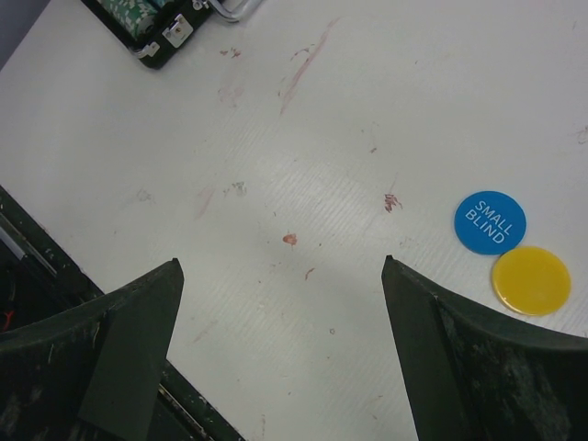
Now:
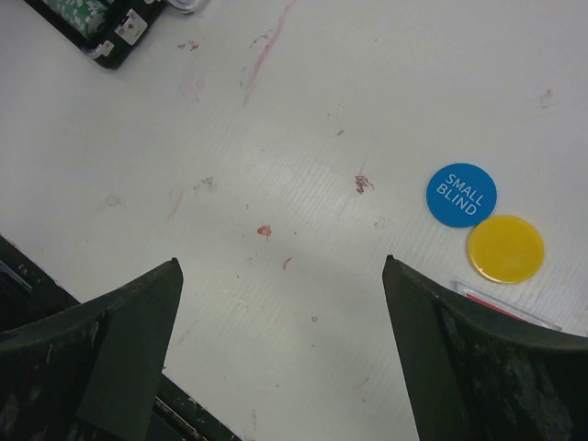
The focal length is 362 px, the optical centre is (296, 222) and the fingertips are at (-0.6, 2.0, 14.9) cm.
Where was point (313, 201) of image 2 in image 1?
[341, 215]
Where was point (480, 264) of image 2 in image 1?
[504, 293]
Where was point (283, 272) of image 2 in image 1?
[305, 282]
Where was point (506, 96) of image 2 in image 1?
[543, 129]
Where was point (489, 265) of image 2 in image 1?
[513, 294]
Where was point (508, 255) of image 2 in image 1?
[533, 287]
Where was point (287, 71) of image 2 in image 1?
[325, 85]
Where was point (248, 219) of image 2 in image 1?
[275, 226]
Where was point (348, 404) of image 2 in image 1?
[358, 419]
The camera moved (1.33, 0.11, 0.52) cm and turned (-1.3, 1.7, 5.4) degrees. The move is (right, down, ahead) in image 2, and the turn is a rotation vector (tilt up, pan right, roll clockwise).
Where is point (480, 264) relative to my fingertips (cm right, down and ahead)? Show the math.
Match in image 1: (504, 293)
Lens distortion: small
Without the rotation = (504, 293) rotated by (1.3, -1.7, -5.4) degrees = (494, 264)
Parallax in x = 494 - 480 = 14 px
Pixels from centre = 494 - 296 = 198 px
Depth = (focal length * move right - pixels from centre * move ahead) / parallax = (362 * 1.33 - 198 * 0.52) / 14 = (481.46 - 102.96) / 14 = 378.5 / 14 = 27.0 cm
Right of the camera ~ 13.9 cm
Down from the camera ~ 3.1 cm
From the fingertips = (right, down, depth) - fingertips = (13.9, 3.1, 27.0) - (-0.6, 2.0, 14.9) = (14.5, 1.1, 12.1) cm
Between the fingers? no
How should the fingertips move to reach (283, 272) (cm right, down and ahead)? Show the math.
Match in image 1: (305, 282)
Lens distortion: small
Without the rotation = (305, 282) rotated by (1.3, -1.7, -5.4) degrees = (299, 273)
Parallax in x = 299 - 283 = 16 px
Pixels from centre = 299 - 296 = 3 px
Depth = (focal length * move right - pixels from centre * move ahead) / parallax = (362 * 1.33 - 3 * 0.52) / 16 = (481.46 - 1.56) / 16 = 479.9 / 16 = 30.0 cm
Right of the camera = (x - centre x) * depth / focal length = (283 - 296) * 30.0 / 362 = -1.1 cm
Down from the camera = (y - centre y) * depth / focal length = (272 - 222) * 30.0 / 362 = 4.1 cm
From the fingertips = (right, down, depth) - fingertips = (-1.1, 4.1, 30.0) - (-0.6, 2.0, 14.9) = (-0.5, 2.1, 15.1) cm
Between the fingers? no
